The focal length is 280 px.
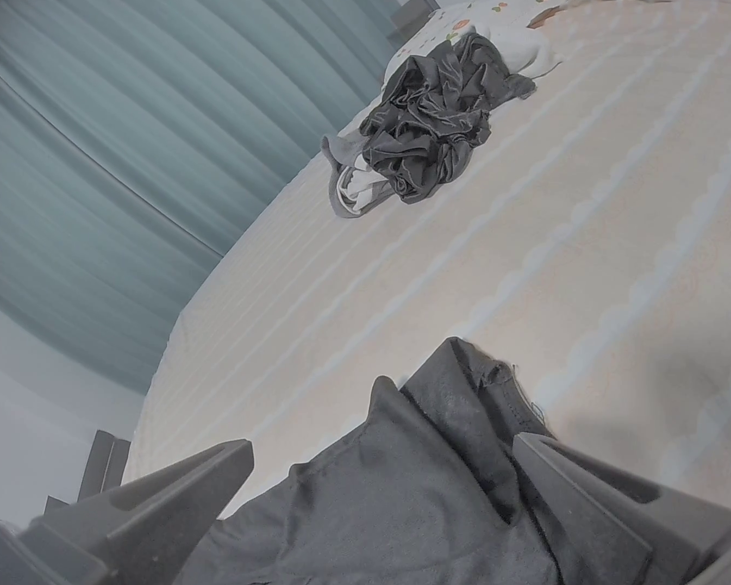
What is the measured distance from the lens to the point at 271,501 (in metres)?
0.220

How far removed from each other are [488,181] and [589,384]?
0.748ft

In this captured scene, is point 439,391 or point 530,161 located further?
point 530,161

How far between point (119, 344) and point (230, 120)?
1746 millimetres

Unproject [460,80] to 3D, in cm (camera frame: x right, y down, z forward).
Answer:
(13.3, -30.5, 33.6)

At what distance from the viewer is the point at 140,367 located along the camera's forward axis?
1.850 meters

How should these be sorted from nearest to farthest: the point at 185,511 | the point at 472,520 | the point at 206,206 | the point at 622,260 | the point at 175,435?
the point at 185,511, the point at 472,520, the point at 622,260, the point at 175,435, the point at 206,206

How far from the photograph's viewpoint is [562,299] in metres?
0.160

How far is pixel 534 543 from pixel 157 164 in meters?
1.794

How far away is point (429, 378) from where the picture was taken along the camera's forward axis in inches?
7.40

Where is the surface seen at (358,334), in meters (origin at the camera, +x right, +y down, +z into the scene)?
(-0.007, 0.042, 0.280)

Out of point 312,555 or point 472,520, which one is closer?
point 472,520

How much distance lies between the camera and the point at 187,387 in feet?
2.015

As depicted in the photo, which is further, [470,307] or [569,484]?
[470,307]

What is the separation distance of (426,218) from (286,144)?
134.5 centimetres

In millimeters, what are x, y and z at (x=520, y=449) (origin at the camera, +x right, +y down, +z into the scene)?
(53, 54, 80)

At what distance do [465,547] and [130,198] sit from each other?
1.870 metres

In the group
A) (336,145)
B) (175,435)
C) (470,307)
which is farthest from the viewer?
(175,435)

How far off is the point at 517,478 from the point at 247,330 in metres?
0.498

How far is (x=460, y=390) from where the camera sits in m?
0.165

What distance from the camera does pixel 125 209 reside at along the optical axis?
4.115 feet

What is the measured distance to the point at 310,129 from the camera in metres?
1.347

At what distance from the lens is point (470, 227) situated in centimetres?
25.6
